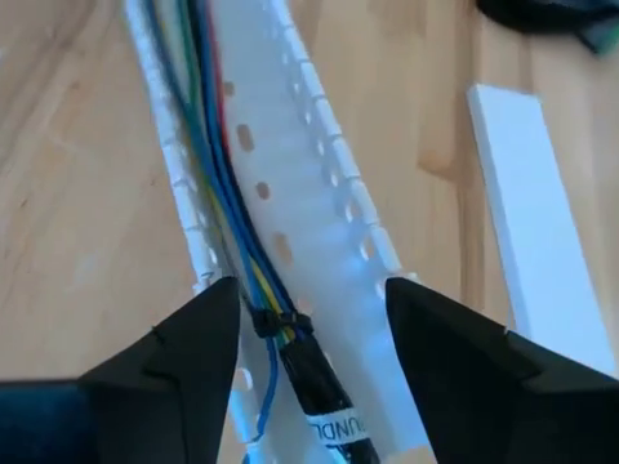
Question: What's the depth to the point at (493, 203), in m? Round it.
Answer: Approximately 0.24 m

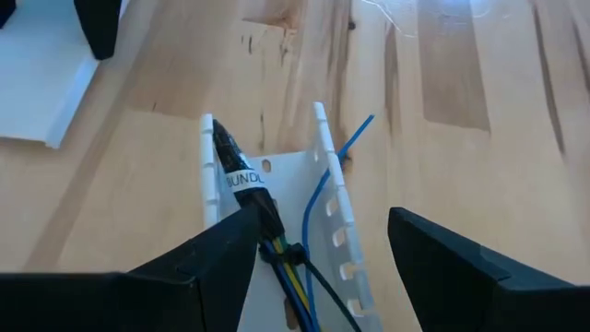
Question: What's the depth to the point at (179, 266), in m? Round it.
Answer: Approximately 0.06 m

